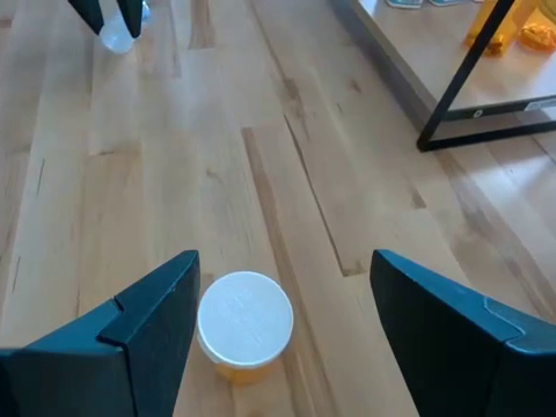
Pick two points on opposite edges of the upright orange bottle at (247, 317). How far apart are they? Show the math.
Real span: about 4.6 cm
Edges: (213, 361), (276, 281)
Span in pixels = sqrt((276 - 213)^2 + (361 - 281)^2) = 102 px
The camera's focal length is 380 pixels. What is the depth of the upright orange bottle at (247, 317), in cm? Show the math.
Distance from the camera = focal length * real span / span in pixels = 380 * 4.6 / 102 = 17.1 cm
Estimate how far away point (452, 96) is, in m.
0.283
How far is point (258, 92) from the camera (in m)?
0.367
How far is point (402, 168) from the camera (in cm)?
31.9
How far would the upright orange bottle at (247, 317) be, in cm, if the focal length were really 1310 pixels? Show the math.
Distance from the camera = focal length * real span / span in pixels = 1310 * 4.6 / 102 = 59.1 cm
